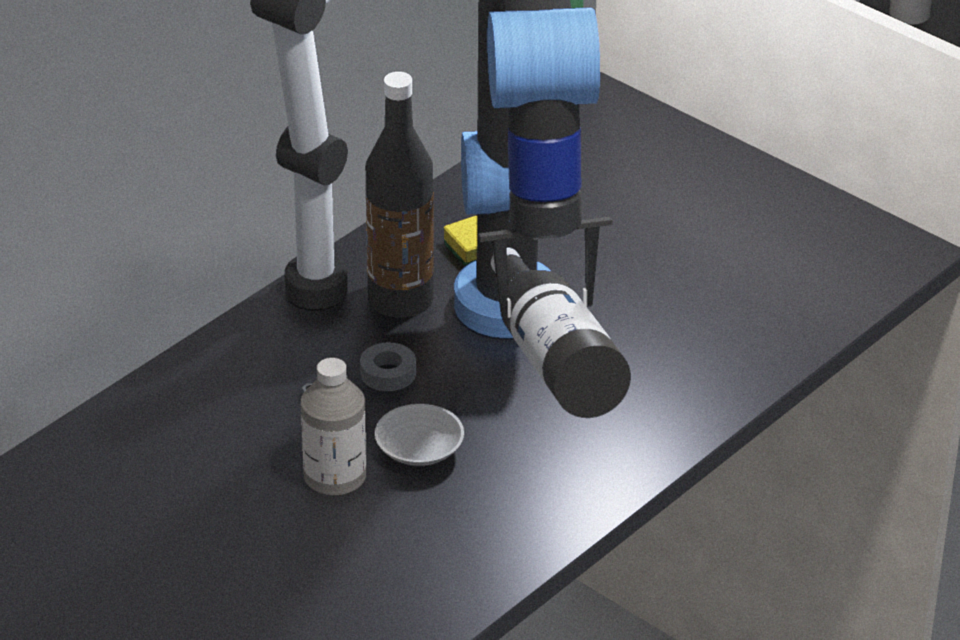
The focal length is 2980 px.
distance camera to the bottle at (x=399, y=210) (meters):
3.3
closer to camera (the point at (x=944, y=587) vs the point at (x=297, y=75)):
point at (x=297, y=75)
depth of the point at (x=67, y=512) (meters):
3.1
the point at (x=67, y=512) → the bottle at (x=399, y=210) length (meters):
0.5
